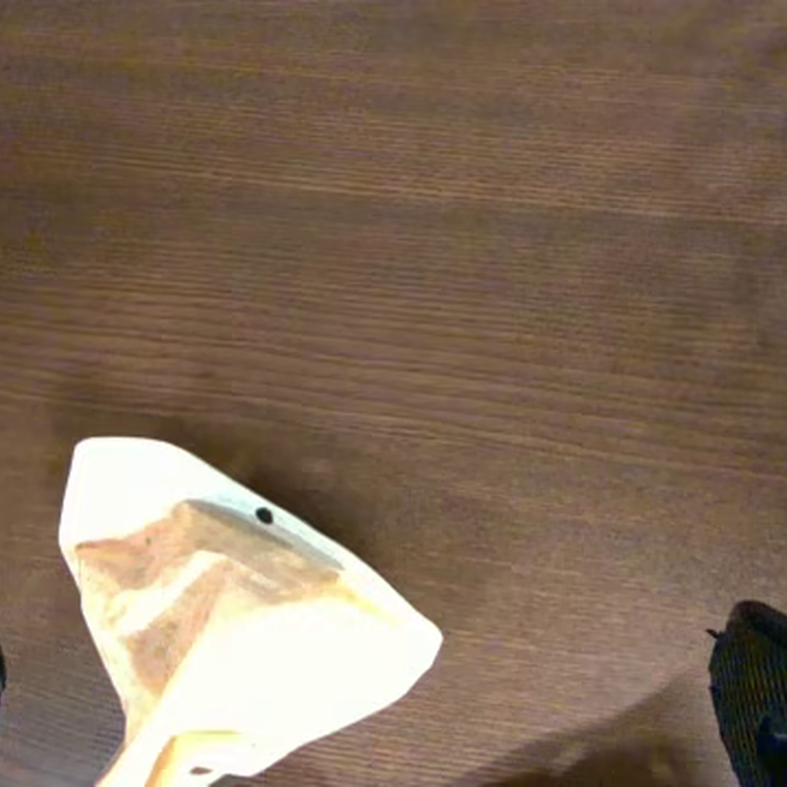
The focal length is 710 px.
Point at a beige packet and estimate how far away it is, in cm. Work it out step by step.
Location: (263, 643)
Edges: (89, 621), (373, 573)
Span in pixels = sqrt((373 - 89)**2 + (621 - 573)**2) = 288 px
Actual span ~ 10.4 cm
Distance = focal length * actual span / span in pixels = 710 * 10.4 / 288 = 25.6 cm
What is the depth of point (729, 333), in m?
0.28
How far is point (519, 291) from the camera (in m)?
0.30
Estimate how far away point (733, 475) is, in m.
0.27
